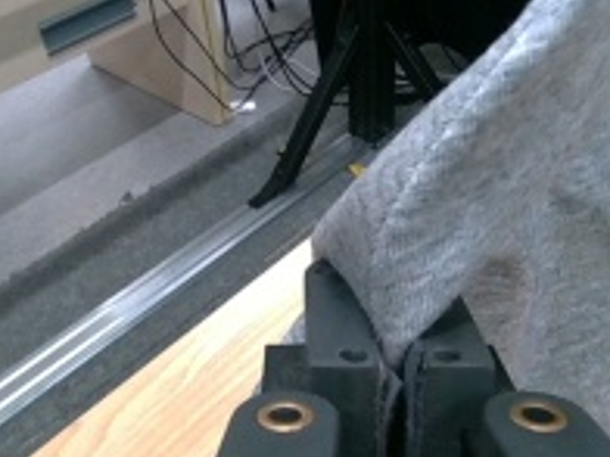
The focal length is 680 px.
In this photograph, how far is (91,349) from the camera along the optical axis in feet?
3.934

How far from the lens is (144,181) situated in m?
1.553

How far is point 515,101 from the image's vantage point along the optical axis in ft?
0.299

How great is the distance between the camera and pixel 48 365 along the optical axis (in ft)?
3.869

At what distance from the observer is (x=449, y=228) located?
0.096m

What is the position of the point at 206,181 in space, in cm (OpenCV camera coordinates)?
(-22.2, -10.4, 154.4)

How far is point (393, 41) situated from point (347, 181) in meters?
0.315

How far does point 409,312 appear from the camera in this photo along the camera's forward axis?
94 mm

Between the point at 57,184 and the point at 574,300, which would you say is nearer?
the point at 574,300

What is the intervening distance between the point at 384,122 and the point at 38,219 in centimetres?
81.2

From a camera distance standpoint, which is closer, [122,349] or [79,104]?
[122,349]

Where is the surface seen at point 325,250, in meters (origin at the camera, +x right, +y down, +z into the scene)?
(0.003, 0.004, 0.115)

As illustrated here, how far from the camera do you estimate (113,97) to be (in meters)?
1.840

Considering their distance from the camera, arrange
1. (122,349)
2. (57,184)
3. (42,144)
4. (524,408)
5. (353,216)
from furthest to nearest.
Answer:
(42,144) → (57,184) → (122,349) → (353,216) → (524,408)

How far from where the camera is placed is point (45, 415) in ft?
3.633

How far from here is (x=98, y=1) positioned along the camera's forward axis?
1.347 m

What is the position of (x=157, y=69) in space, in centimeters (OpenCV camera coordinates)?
(-37.8, -40.3, 175.3)

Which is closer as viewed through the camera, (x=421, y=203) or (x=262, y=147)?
(x=421, y=203)

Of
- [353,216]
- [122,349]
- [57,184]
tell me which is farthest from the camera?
[57,184]

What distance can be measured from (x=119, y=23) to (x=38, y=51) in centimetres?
18.7

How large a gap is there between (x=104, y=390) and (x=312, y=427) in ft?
3.771

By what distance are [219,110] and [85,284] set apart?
0.589 m
